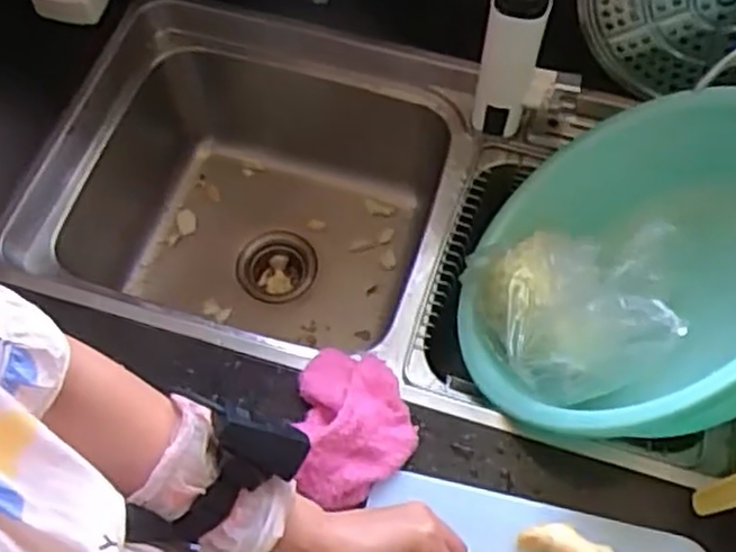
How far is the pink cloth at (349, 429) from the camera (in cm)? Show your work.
Edge pixels: (340, 350), (340, 510)
Physical size ≈ 14.3 cm
Size in pixels = 510 - 350 = 160 px
Focal length ≈ 790 px
Distance from the camera = focal length × physical size / size in pixels = 790 × 14.3 / 160 = 70.6 cm
